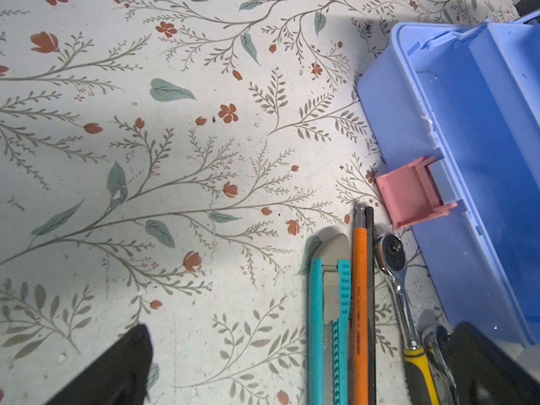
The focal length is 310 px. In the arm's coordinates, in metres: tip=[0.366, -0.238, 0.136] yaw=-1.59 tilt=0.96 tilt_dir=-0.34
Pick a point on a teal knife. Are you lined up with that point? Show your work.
Teal knife: at (329, 318)
Where the gripper would land if lowered straight down: (219, 328)
Error right in the picture ≈ 0.073 m
Error up in the picture ≈ 0.004 m
Picture right, in the arm's axes = (cos(yaw), sin(yaw)) = (cos(-1.59), sin(-1.59)) = (-0.019, -1.000)
Picture up, in the arm's axes = (-sin(yaw), cos(yaw)) = (1.000, -0.019)
Move = error right · picture right + error up · picture up = 0.073 · (-0.019, -1.000) + 0.004 · (1.000, -0.019) = (0.003, -0.073) m
Goal = tip + move = (0.366, -0.238) + (0.003, -0.073) = (0.369, -0.311) m
Distance to move = √(0.003² + (-0.073)²) = 0.073 m
Lined up (within 0.02 m)? 0.073 ≥ 0.02, so no
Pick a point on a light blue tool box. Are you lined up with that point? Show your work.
Light blue tool box: at (524, 154)
Where the gripper would land if lowered straight down: (219, 328)
Error right in the picture ≈ 0.242 m
Error up in the picture ≈ 0.129 m
Picture right, in the arm's axes = (cos(yaw), sin(yaw)) = (cos(-1.59), sin(-1.59)) = (-0.019, -1.000)
Picture up, in the arm's axes = (-sin(yaw), cos(yaw)) = (1.000, -0.019)
Move = error right · picture right + error up · picture up = 0.242 · (-0.019, -1.000) + 0.129 · (1.000, -0.019) = (0.124, -0.244) m
Goal = tip + move = (0.366, -0.238) + (0.124, -0.244) = (0.490, -0.482) m
Distance to move = √(0.124² + (-0.244)²) = 0.274 m
Lined up (within 0.02 m)? 0.274 ≥ 0.02, so no
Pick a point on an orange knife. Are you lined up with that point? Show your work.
Orange knife: at (359, 318)
Where the gripper would land if lowered straight down: (219, 328)
Error right in the picture ≈ 0.101 m
Error up in the picture ≈ 0.004 m
Picture right, in the arm's axes = (cos(yaw), sin(yaw)) = (cos(-1.59), sin(-1.59)) = (-0.019, -1.000)
Picture up, in the arm's axes = (-sin(yaw), cos(yaw)) = (1.000, -0.019)
Move = error right · picture right + error up · picture up = 0.101 · (-0.019, -1.000) + 0.004 · (1.000, -0.019) = (0.002, -0.101) m
Goal = tip + move = (0.366, -0.238) + (0.002, -0.101) = (0.368, -0.339) m
Distance to move = √(0.002² + (-0.101)²) = 0.101 m
Lined up (within 0.02 m)? 0.101 ≥ 0.02, so no
